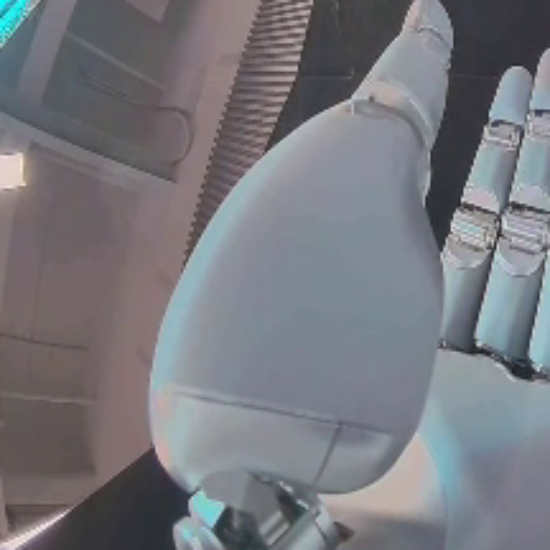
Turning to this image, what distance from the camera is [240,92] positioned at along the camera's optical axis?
1.64 m

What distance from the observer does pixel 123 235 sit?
6.748 feet

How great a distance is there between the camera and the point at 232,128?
166.1cm

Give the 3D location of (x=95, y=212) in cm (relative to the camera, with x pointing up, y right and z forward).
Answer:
(22.0, -104.5, 195.3)

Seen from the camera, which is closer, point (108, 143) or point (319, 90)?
point (319, 90)

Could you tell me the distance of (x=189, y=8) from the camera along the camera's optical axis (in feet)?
6.11

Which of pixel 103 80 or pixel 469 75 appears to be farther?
pixel 103 80

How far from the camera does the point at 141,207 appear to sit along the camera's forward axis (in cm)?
203.8

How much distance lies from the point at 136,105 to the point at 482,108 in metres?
1.91

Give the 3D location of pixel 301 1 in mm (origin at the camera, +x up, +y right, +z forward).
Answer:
(937, 64, 1311)

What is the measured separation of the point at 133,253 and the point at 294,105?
1.32m

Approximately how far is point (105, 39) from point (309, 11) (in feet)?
4.20

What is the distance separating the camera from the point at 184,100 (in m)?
1.97

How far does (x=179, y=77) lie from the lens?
1941mm

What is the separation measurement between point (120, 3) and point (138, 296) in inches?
53.49

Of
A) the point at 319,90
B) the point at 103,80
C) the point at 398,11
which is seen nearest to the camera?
the point at 398,11

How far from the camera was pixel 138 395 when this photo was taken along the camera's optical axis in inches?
85.20

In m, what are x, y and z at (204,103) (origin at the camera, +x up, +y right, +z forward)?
(0.749, -0.433, 1.911)

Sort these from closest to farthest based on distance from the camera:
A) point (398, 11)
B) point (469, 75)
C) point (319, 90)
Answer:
point (469, 75) → point (398, 11) → point (319, 90)

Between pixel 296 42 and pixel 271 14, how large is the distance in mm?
355

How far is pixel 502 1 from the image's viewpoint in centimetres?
57.1

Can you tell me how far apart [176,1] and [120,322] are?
5.114ft
